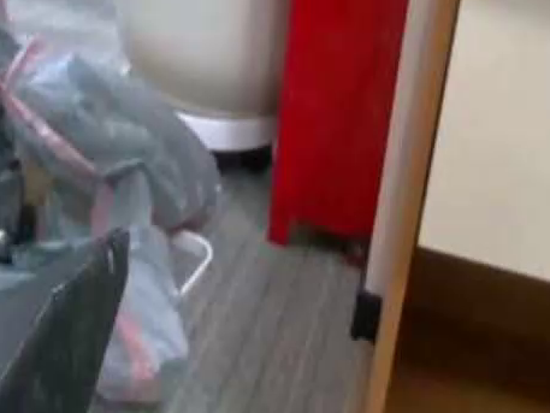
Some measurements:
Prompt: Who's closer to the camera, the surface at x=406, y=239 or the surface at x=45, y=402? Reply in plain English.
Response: The surface at x=45, y=402 is the nearer one.

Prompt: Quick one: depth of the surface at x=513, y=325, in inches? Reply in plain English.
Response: The camera is 28.6 inches from the surface at x=513, y=325.

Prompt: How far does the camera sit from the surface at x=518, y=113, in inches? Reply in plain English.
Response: Maybe 14.1 inches.

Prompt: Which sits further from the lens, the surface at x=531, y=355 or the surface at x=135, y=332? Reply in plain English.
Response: The surface at x=531, y=355 is further.

